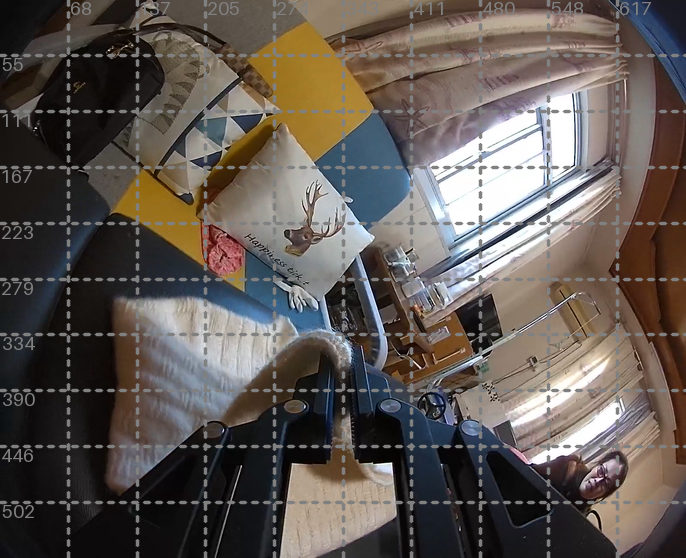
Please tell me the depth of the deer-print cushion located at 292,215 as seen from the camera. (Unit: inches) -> 26.2 inches
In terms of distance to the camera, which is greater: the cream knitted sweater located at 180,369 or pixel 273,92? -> pixel 273,92
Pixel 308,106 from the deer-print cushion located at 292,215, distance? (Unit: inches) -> 12.4 inches
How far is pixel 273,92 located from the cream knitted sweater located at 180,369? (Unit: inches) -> 25.2 inches
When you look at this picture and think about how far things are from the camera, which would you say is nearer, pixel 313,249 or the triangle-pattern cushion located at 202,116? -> the triangle-pattern cushion located at 202,116
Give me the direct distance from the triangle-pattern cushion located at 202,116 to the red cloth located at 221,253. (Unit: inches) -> 12.9 inches
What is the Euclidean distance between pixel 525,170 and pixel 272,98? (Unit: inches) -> 62.5 inches
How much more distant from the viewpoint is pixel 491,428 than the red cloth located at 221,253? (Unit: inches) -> 62.1 inches
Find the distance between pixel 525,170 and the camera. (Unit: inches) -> 50.0 inches
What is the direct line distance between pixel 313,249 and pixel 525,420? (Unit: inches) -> 115.1 inches
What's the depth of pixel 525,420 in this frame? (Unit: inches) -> 81.0 inches
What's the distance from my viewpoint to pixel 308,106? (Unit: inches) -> 23.5 inches
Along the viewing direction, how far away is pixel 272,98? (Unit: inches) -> 21.0 inches
